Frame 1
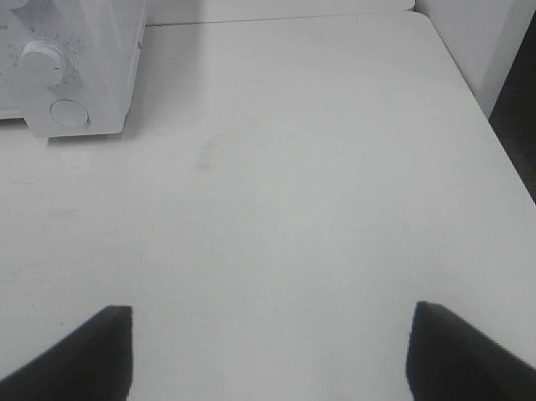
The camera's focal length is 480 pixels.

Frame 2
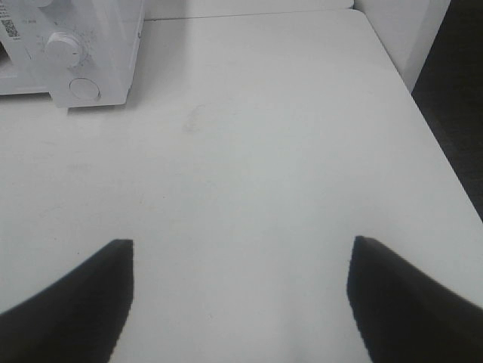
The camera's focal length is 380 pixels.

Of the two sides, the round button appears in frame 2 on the left.
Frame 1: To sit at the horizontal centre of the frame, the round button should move right.
